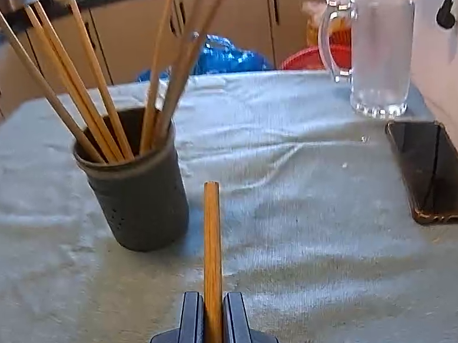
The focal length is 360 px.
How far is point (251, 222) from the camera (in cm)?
31.9
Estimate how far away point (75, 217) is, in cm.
36.0
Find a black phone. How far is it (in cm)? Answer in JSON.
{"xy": [443, 193], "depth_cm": 29.2}
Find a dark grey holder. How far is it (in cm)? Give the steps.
Position in the image: (142, 199)
Opposite edges: (98, 199), (182, 183)
Span in pixels = sqrt((182 - 98)^2 + (199 - 183)^2) = 86 px
Real span ≈ 6.9 cm
Distance = focal length * real span / span in pixels = 360 * 6.9 / 86 = 28.9 cm
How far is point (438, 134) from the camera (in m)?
0.35
